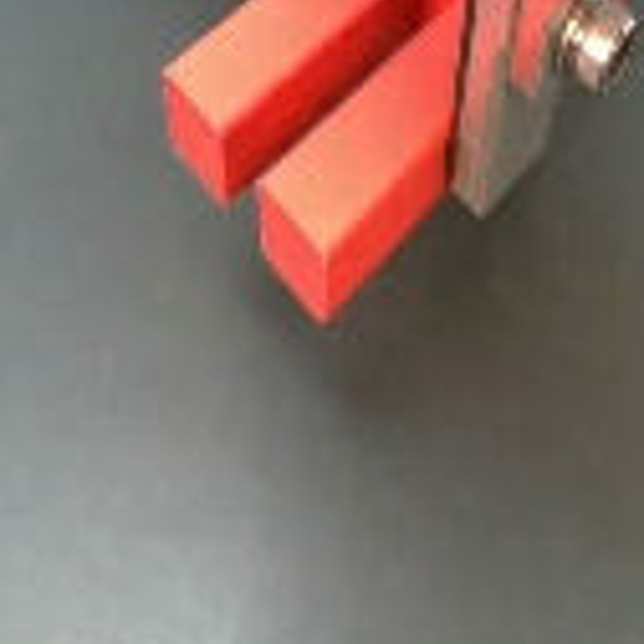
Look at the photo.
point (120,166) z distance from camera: 7.4 in
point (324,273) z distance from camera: 4.9 in
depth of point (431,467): 6.4 in
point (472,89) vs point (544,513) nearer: Point (472,89)
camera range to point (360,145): 5.1 in
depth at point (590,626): 6.0 in
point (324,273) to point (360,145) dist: 0.7 in
